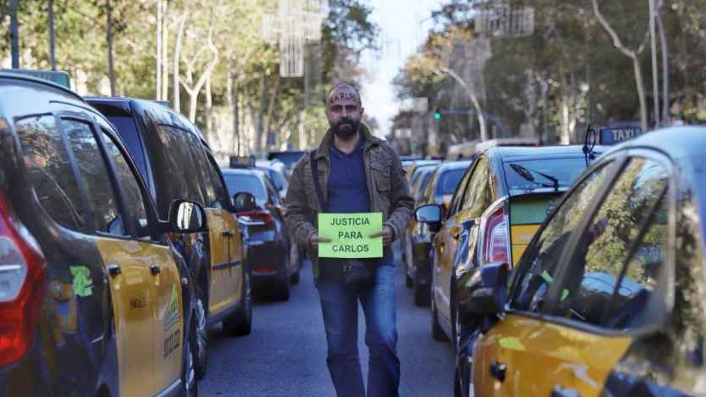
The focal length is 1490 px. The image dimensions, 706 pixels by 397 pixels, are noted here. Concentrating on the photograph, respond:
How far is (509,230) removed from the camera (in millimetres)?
9299

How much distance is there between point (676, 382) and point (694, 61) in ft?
169

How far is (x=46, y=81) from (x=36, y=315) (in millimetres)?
1524

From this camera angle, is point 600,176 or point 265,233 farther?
point 265,233

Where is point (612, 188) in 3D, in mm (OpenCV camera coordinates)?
(724, -27, 4167)

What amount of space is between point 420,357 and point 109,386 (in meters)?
6.66

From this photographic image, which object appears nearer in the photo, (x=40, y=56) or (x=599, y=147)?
(x=599, y=147)

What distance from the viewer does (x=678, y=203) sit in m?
3.32

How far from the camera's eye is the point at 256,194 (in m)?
16.9

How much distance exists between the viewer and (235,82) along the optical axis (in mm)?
70186

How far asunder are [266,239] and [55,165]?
10806 mm

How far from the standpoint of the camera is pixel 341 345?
23.8 ft

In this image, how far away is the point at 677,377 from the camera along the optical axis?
302 centimetres

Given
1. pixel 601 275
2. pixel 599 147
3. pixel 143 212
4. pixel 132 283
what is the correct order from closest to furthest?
pixel 601 275
pixel 132 283
pixel 143 212
pixel 599 147

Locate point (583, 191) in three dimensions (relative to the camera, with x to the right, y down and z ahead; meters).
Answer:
(0.72, -0.02, 4.67)

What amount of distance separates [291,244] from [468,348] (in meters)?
12.1

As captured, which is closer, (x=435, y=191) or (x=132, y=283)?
(x=132, y=283)

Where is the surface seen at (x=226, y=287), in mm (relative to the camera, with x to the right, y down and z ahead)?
(-983, 696, 11603)

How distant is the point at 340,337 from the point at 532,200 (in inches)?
95.8

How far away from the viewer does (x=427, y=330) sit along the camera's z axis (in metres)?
13.3

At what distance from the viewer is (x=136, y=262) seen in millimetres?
5802

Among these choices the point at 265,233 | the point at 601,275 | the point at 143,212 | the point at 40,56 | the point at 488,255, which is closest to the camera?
the point at 601,275

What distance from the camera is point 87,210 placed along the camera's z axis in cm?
533
